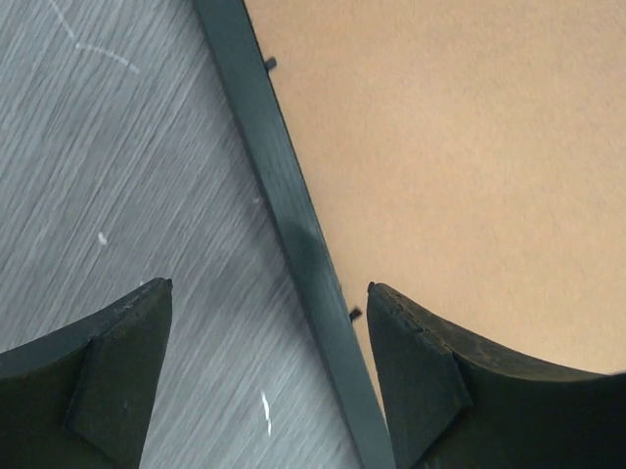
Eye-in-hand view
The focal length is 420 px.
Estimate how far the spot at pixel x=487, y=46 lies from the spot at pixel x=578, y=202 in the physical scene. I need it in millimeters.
roughly 87 millimeters
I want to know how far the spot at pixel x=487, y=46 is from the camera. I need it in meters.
Its depth is about 0.196 meters.
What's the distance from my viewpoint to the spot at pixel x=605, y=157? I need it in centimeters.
21.4 centimeters.
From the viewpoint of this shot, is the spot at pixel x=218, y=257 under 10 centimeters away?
no
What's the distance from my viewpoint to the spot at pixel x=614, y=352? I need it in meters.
Roughly 0.233 meters from the viewpoint.
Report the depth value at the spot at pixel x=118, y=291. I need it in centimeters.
Its depth is about 19.6 centimeters.
